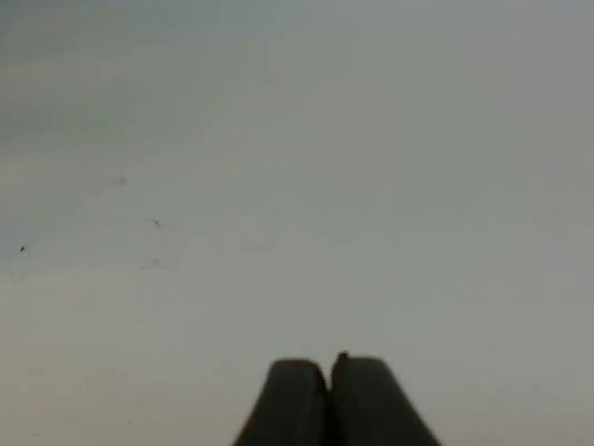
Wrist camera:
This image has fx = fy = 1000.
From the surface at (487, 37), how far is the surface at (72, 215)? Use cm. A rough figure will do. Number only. 26
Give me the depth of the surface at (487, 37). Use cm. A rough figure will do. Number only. 53
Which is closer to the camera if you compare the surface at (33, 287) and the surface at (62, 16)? surface at (33, 287)
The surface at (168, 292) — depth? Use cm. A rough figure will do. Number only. 36
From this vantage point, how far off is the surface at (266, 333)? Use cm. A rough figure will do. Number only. 35
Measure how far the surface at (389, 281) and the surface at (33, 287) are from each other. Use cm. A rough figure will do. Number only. 13
